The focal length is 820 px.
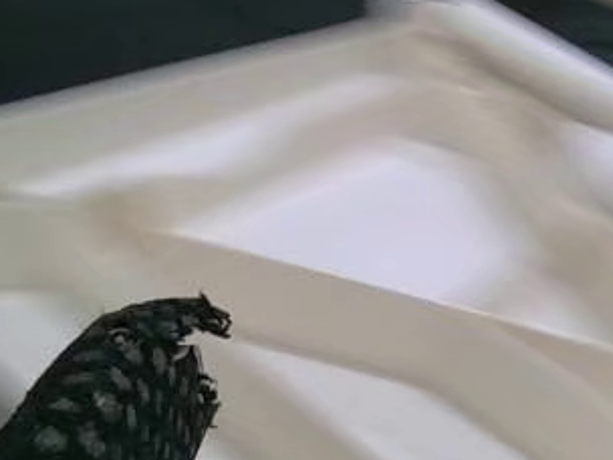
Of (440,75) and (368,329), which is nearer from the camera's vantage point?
(368,329)

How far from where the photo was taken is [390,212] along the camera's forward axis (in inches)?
12.50

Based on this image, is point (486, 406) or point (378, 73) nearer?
point (486, 406)

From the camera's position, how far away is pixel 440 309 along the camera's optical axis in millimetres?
235

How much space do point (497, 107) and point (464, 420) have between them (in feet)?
0.630

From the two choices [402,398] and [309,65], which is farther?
[309,65]

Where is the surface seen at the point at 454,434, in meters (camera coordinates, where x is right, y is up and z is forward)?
(0.040, -0.055, 0.215)

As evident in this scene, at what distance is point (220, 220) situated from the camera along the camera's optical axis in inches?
11.17

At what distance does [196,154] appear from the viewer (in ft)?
0.991

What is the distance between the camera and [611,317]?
0.287 m

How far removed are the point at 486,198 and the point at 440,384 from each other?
0.443 ft

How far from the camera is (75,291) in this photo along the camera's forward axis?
0.777ft

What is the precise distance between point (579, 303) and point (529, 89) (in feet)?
0.410

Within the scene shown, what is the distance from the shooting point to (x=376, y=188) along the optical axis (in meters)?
0.331

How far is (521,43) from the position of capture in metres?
0.386

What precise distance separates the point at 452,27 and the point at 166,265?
211 millimetres

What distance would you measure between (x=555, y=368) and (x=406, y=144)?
161mm

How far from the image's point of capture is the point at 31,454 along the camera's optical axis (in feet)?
0.224

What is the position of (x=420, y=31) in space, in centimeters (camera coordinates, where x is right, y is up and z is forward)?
(5.4, 9.3, 38.9)

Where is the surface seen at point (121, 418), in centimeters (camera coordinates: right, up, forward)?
(-1.7, -1.7, 7.6)
